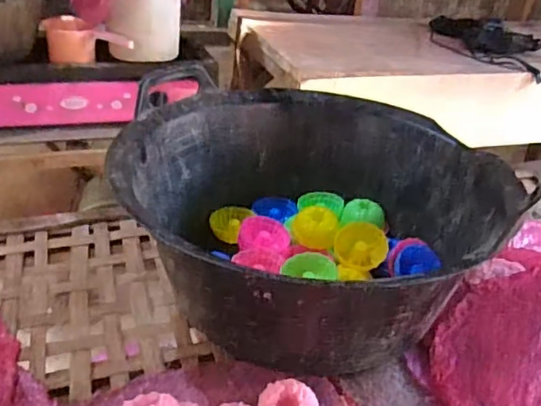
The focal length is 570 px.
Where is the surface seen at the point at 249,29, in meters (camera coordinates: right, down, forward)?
(-0.058, -0.545, 1.801)

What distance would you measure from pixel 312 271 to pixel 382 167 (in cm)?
21.8

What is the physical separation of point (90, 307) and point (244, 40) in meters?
1.397

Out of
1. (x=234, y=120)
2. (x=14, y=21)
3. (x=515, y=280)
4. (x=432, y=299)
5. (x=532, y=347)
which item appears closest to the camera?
(x=432, y=299)

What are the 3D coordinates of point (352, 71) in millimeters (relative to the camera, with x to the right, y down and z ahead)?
(229, -361, 1547)

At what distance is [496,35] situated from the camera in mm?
1935

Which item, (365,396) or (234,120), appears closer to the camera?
(365,396)

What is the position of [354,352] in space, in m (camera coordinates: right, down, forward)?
(0.079, 0.138, 0.517)

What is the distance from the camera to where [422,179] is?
719 millimetres

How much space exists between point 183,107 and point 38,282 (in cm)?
25.9

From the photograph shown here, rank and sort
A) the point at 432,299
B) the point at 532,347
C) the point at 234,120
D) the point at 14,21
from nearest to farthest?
the point at 432,299 < the point at 532,347 < the point at 234,120 < the point at 14,21

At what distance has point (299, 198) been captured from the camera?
785mm

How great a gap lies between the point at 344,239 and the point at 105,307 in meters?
0.276

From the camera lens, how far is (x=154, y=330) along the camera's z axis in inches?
23.63

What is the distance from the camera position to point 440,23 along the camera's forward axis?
1.984 metres

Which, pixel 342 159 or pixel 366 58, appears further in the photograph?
pixel 366 58

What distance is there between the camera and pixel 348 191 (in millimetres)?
785

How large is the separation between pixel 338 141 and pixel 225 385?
0.375 metres

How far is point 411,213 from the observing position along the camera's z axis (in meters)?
0.732

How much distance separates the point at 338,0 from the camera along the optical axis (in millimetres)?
2132

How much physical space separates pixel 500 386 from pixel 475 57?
4.901 feet

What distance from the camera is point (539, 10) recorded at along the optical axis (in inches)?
100.00

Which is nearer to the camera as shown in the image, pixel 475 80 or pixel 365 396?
pixel 365 396
